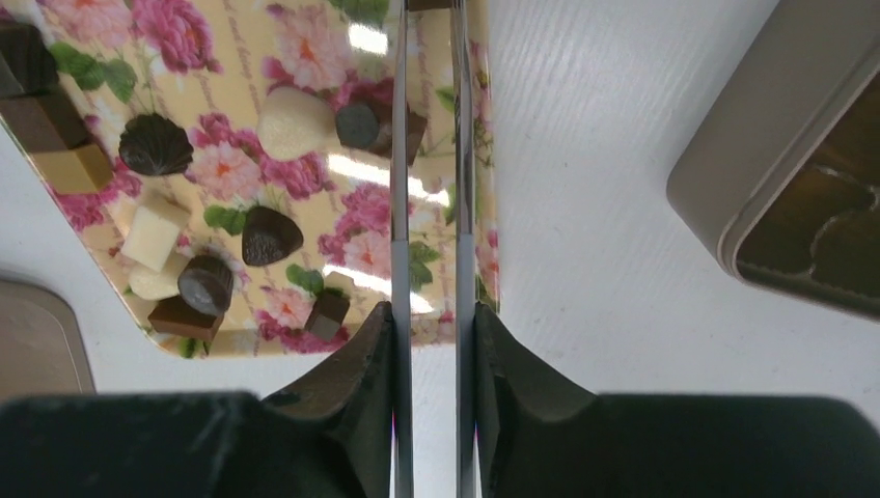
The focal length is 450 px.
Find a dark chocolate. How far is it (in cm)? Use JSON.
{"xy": [154, 142], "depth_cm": 19.7}
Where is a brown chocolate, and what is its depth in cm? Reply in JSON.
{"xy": [175, 319], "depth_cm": 25.3}
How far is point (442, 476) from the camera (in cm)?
37.6
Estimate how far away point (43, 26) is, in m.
0.184
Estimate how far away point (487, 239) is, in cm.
22.5
